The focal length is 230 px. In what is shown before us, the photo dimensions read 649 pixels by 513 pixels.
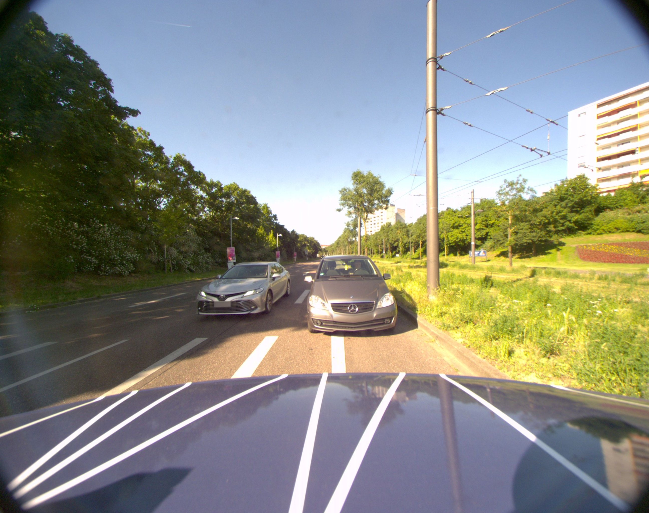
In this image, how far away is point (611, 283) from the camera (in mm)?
11072

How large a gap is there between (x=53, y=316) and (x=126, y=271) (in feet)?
28.4

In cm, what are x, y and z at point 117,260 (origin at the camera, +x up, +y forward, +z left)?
(-12, 1448, 1323)

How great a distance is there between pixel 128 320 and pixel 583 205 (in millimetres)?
53982

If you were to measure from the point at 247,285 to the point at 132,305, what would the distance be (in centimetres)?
596

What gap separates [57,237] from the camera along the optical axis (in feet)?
42.7

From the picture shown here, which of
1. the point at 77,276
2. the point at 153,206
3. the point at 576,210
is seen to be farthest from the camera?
the point at 576,210

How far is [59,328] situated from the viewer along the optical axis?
6.12 metres

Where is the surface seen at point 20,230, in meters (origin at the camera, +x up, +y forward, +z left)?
(1.48, 11.71, 15.69)

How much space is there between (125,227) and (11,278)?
27.5 ft

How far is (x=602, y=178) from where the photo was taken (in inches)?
2308

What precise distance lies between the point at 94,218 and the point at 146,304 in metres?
12.0

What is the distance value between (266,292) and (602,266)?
3696 centimetres

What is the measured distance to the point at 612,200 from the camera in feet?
119

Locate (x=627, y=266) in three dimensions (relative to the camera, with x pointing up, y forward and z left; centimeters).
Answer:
(-75, 2418, -3204)

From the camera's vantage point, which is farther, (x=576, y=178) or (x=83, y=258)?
(x=576, y=178)

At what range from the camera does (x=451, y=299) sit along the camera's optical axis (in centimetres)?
574

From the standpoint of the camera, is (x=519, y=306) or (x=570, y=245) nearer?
(x=519, y=306)

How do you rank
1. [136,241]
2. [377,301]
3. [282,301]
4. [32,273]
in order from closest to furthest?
[377,301] → [282,301] → [32,273] → [136,241]

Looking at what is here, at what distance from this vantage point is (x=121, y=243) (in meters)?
16.3

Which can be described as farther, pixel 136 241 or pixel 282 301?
pixel 136 241

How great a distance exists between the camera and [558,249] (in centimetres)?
3430

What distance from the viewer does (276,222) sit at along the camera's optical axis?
5710 cm
